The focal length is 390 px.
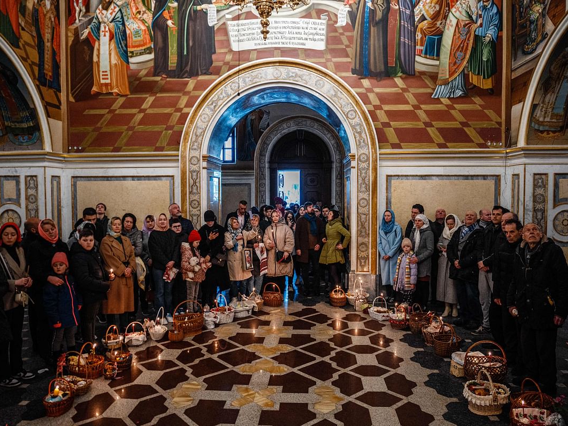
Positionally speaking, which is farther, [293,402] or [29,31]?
[29,31]

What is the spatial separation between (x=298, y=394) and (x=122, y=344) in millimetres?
2294

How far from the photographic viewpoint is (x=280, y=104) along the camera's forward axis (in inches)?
535

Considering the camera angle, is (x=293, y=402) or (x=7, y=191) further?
(x=7, y=191)

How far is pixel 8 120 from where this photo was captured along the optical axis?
7.81 meters

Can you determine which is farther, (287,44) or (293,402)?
(287,44)

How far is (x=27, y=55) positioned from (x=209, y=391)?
22.8 ft

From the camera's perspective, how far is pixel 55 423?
3.51 meters

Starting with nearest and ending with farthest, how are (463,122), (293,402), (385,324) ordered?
(293,402) → (385,324) → (463,122)

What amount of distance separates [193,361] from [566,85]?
24.9ft

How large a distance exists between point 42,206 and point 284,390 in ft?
21.5

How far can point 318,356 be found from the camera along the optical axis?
497 centimetres

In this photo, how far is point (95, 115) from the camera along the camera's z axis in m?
8.48

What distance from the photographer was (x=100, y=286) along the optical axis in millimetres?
4702

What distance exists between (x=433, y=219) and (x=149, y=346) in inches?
229

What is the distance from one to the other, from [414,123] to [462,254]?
328cm

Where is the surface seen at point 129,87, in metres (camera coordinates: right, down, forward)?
(-3.33, -2.71, 8.49)

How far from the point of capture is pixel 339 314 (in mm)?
6768

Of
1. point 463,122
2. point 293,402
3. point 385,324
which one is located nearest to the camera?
point 293,402

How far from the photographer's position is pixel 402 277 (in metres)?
6.77

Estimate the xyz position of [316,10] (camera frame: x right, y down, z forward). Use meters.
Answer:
(0.69, -4.27, 8.26)

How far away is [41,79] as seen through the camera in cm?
772

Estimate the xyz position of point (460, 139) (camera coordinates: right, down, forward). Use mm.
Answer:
(3561, -1489, 7845)
